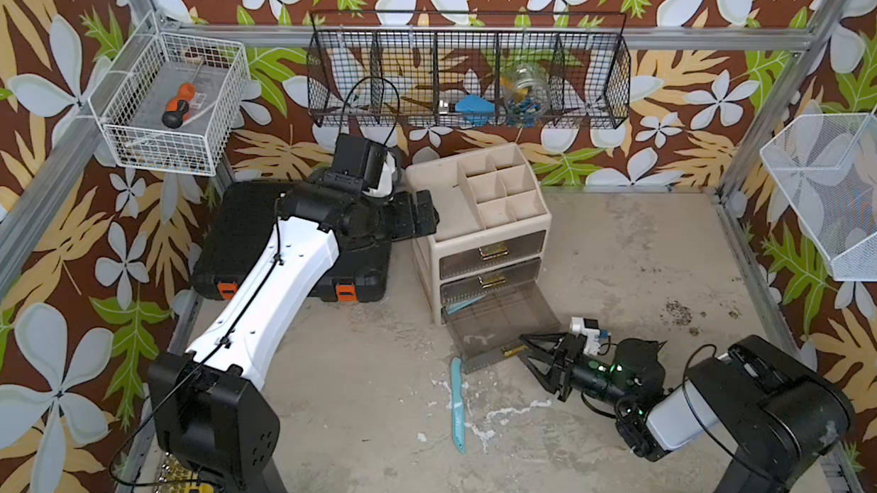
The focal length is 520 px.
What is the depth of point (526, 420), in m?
0.895
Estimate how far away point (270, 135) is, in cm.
115.0
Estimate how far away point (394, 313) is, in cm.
102.7
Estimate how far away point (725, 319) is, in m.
1.033
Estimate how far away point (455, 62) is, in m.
0.980
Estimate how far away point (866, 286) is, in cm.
85.4
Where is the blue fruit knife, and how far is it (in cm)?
(458, 387), 92.0 cm
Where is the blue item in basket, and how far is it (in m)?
(475, 108), 0.969 m
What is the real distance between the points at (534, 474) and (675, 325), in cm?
40.9
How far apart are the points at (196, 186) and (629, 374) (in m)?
0.952
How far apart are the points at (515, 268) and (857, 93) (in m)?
0.642
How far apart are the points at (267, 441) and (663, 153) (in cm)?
103.5
